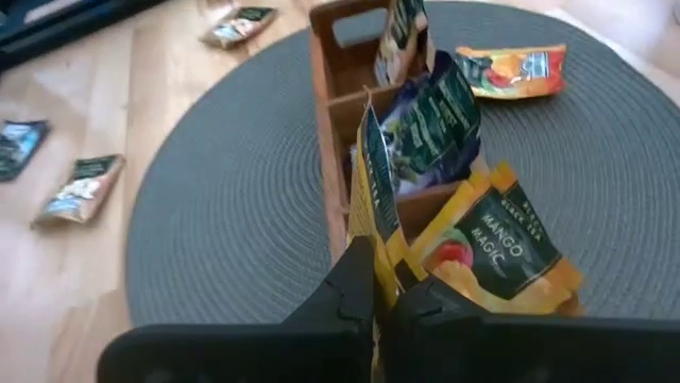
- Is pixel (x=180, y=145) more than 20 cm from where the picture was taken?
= Yes.
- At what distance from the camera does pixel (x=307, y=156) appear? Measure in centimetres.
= 25.4
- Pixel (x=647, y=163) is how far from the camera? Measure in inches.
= 7.5
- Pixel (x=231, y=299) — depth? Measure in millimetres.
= 207
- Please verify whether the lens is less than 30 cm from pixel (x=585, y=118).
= Yes.
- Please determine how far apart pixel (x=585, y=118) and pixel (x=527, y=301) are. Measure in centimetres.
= 15.4
